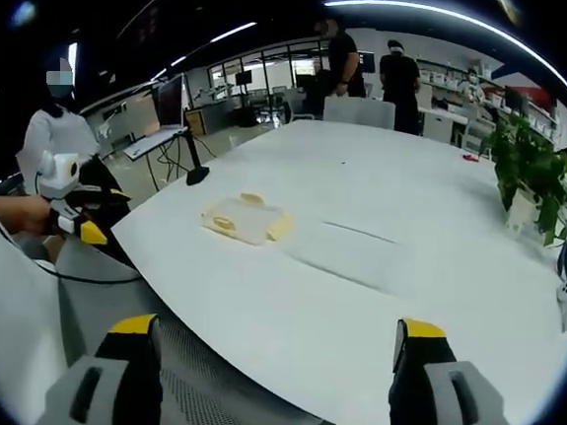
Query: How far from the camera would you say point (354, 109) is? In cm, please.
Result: 108.0 centimeters
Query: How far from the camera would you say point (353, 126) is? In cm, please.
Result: 97.9 centimeters
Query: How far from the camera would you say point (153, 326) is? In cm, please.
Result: 7.8 centimeters
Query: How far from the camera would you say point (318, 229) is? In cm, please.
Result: 38.4 centimeters
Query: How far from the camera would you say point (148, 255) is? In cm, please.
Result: 37.2 centimeters
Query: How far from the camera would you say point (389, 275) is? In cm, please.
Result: 27.9 centimeters
